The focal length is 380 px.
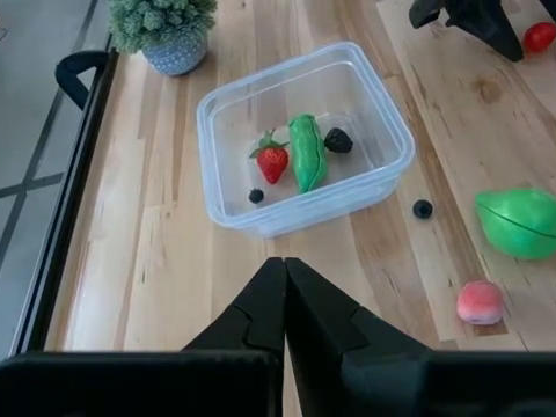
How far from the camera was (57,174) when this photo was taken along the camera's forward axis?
2054 millimetres

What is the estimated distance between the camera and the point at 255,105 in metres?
0.397

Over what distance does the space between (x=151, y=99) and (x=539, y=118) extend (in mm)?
452

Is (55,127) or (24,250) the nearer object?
(24,250)

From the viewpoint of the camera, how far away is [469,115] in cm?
35.5

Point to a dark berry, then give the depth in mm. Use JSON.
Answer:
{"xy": [338, 140], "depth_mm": 364}

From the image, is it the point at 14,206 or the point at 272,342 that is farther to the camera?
the point at 14,206

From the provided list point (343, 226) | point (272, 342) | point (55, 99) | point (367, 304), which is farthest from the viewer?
point (55, 99)

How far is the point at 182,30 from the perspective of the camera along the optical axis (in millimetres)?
455

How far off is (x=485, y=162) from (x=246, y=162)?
8.80 inches

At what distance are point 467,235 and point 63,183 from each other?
45.4 centimetres

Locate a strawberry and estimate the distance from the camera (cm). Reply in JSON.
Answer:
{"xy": [272, 161], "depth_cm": 36.6}

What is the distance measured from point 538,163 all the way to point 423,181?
0.087 metres

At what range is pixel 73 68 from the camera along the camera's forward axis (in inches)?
22.66

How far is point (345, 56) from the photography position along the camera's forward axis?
362 mm

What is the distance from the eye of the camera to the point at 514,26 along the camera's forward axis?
399mm

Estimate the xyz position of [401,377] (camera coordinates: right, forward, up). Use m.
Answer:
(0.014, 0.042, -0.019)

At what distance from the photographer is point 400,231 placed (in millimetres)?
315

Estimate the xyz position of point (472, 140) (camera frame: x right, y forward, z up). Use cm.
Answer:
(17.0, 34.0, 6.0)
